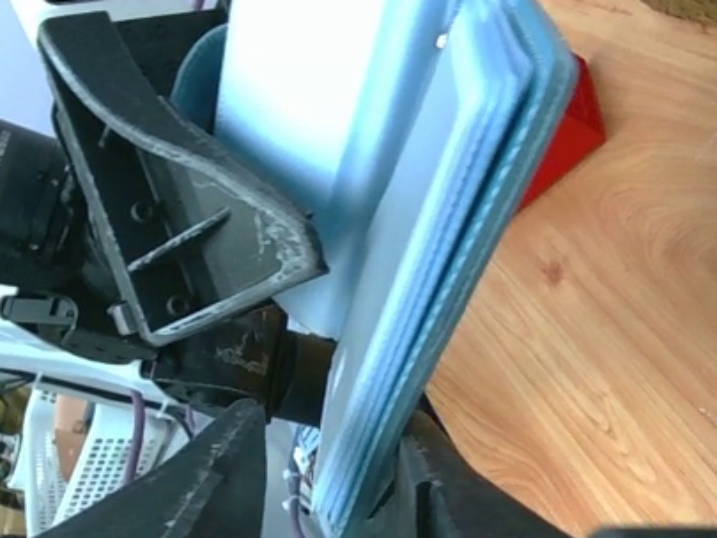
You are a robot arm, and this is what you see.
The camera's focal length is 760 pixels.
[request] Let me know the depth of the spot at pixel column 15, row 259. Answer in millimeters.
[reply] The spot at pixel column 15, row 259 sits about 313 mm away.
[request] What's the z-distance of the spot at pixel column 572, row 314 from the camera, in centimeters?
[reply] Depth: 39.4 cm.
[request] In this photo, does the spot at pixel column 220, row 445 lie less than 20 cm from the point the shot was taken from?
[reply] Yes.
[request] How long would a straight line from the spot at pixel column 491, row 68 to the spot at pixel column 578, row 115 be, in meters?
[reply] Best guess: 0.330 m.
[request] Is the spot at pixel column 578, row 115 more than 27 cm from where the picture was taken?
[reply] Yes.
